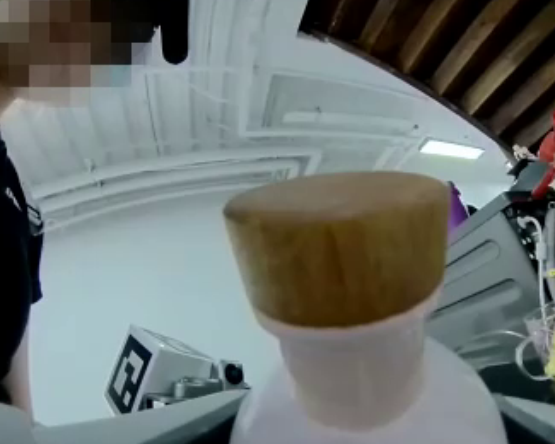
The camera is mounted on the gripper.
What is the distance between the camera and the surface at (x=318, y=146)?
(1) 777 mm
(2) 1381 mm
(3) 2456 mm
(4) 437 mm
(3) 2456 mm

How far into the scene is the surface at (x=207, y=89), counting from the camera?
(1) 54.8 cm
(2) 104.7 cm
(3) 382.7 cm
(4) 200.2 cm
(4) 200.2 cm

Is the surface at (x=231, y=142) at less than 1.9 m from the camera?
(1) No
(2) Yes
(1) No

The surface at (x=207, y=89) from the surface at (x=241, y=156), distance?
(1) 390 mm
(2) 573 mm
(2) 573 mm

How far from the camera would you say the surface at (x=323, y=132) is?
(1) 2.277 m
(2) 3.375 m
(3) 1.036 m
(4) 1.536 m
(1) 2.277 m

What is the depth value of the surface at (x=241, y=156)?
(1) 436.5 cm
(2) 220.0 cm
(2) 220.0 cm

